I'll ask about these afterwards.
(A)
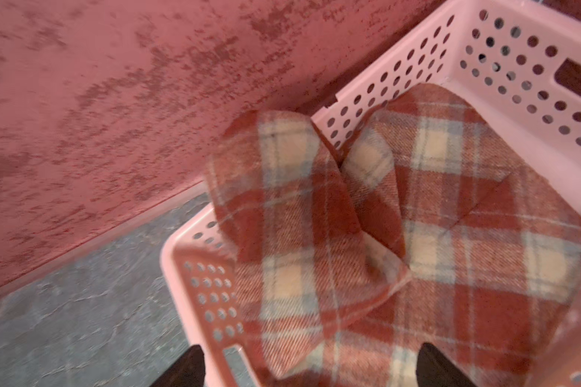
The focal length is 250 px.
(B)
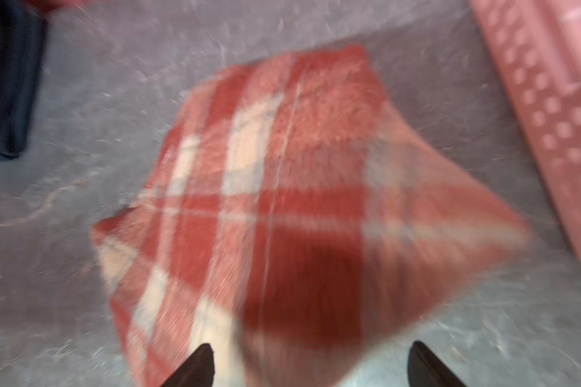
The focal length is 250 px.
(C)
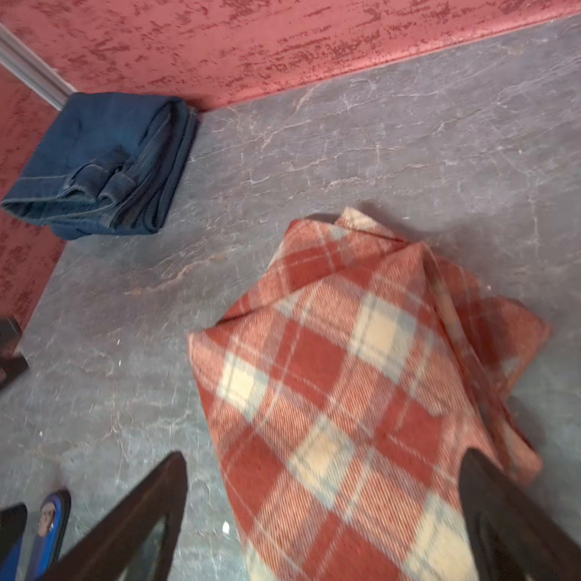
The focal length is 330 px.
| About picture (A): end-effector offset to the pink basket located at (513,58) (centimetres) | right by 17.8; up by 10.5; forward by 18.1 |
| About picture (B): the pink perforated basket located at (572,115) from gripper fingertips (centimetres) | 17.1 |
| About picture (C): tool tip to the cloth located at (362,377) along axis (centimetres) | 11.4 |
